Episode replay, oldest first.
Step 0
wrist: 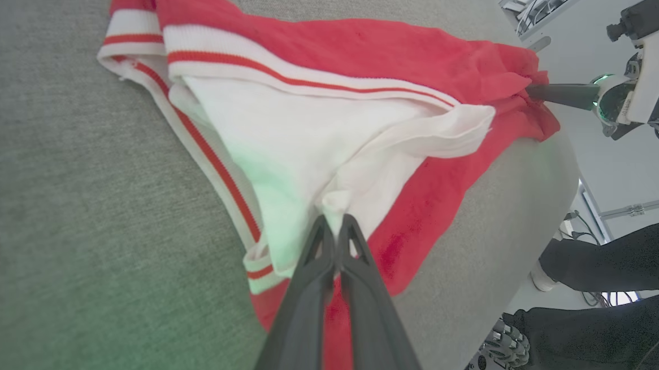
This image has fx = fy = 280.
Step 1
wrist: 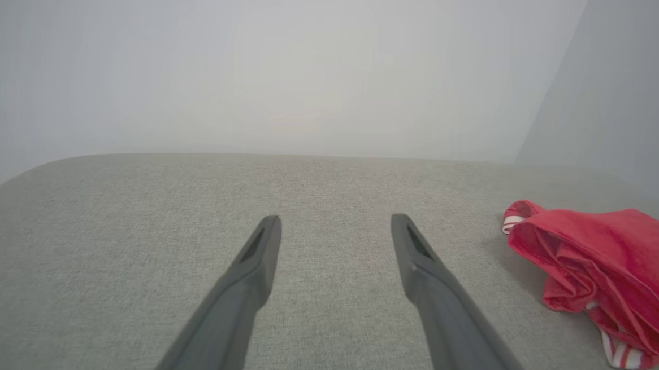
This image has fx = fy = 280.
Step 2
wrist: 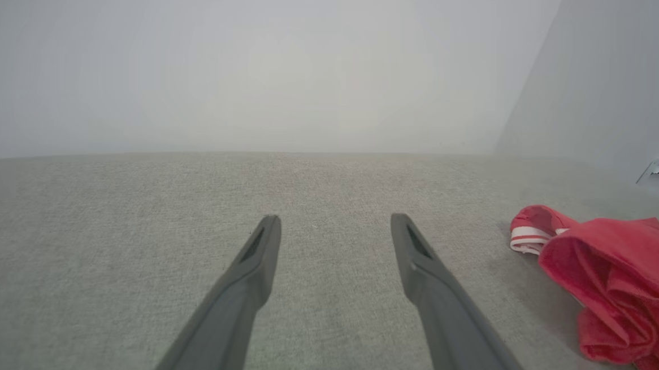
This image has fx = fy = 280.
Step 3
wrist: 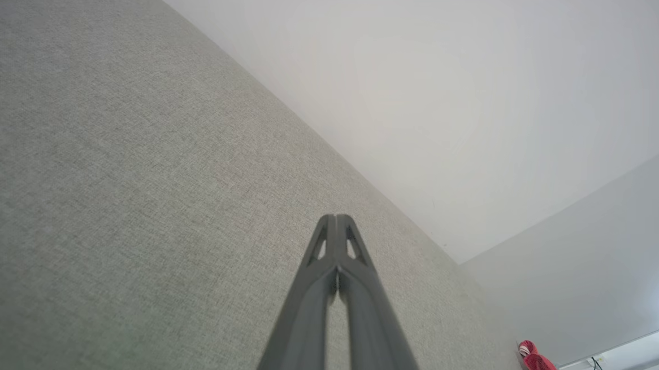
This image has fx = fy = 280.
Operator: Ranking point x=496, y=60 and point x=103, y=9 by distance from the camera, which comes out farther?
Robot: Point x=496, y=60, it's more distant.
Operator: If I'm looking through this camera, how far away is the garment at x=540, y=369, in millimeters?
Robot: That's 455 mm.
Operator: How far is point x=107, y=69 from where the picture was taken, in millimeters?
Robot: Close to 238 mm.
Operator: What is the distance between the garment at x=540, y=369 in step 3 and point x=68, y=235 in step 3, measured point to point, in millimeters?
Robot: 657 mm or so.
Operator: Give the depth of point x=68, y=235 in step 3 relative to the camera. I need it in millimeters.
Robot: Depth: 150 mm.
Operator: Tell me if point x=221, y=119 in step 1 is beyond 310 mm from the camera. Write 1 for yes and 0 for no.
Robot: 1
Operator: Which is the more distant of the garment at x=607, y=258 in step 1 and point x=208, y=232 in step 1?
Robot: I'd go with point x=208, y=232 in step 1.
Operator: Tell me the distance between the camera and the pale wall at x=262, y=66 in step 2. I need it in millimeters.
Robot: 451 mm or so.
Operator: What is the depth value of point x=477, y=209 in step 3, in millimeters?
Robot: I'd say 718 mm.
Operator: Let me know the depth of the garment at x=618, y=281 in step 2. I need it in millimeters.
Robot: The garment at x=618, y=281 in step 2 sits about 147 mm away.
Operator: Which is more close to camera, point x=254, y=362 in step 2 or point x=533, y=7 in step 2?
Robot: Point x=254, y=362 in step 2 is closer.
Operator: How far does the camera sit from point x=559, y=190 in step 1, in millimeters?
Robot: About 414 mm from the camera.
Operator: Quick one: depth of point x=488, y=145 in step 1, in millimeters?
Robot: Somewhere near 703 mm.
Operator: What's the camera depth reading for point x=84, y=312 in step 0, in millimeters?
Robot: Maybe 100 mm.
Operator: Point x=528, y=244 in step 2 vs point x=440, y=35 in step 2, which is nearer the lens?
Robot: I'd say point x=528, y=244 in step 2.
